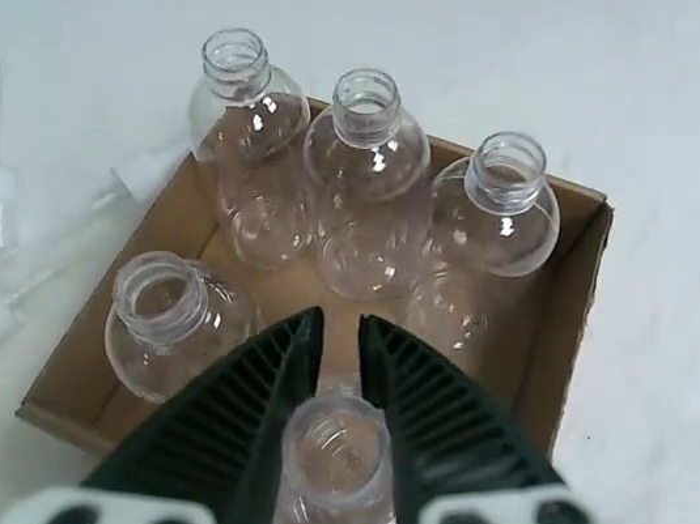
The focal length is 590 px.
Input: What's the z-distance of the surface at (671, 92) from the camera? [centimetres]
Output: I'd estimate 32.6cm.
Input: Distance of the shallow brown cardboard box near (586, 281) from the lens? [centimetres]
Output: That's 21.4cm.
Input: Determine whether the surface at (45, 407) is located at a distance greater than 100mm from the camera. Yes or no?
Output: Yes.
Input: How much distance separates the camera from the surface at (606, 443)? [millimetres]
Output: 235mm from the camera.
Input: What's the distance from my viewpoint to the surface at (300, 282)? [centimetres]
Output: Estimated at 26.6cm.
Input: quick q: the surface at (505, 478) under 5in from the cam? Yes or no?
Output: Yes.
